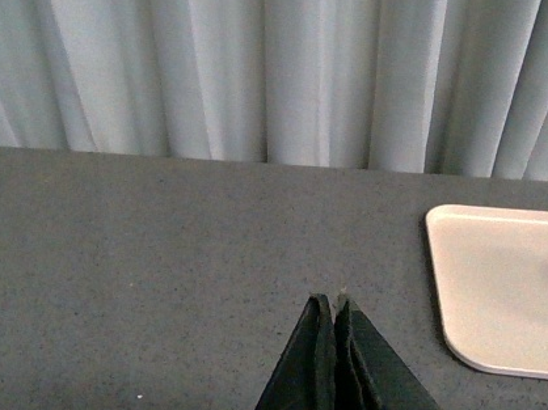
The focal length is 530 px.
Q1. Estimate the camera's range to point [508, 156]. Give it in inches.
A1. 24.7

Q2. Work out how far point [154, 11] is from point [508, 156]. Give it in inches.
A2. 17.6

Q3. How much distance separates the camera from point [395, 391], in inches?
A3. 2.8

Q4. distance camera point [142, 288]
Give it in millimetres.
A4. 467

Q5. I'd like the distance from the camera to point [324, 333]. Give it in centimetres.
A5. 8.5

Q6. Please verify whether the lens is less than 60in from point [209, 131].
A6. yes

